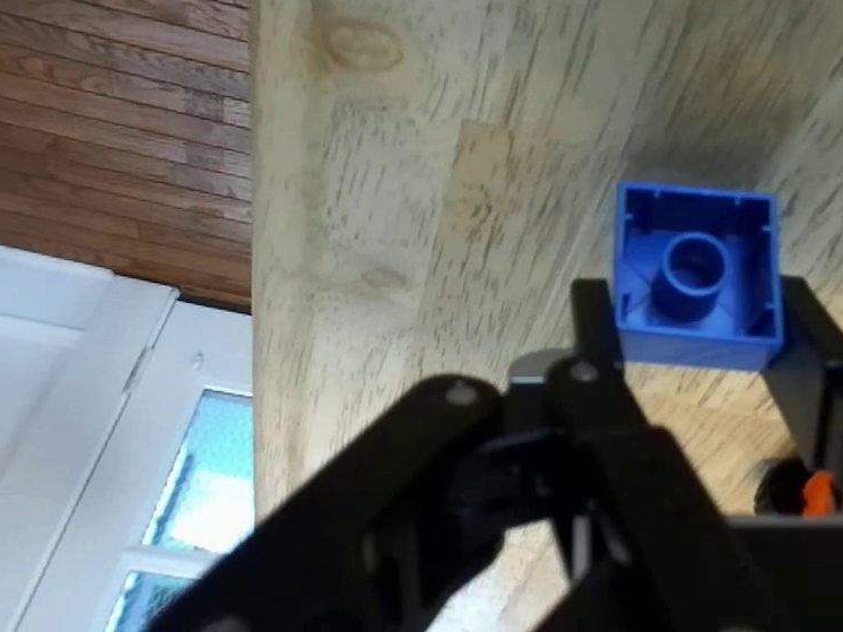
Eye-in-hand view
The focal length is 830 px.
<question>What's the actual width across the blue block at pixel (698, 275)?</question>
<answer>about 31 millimetres</answer>
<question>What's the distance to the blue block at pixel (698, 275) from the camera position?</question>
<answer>about 161 millimetres</answer>
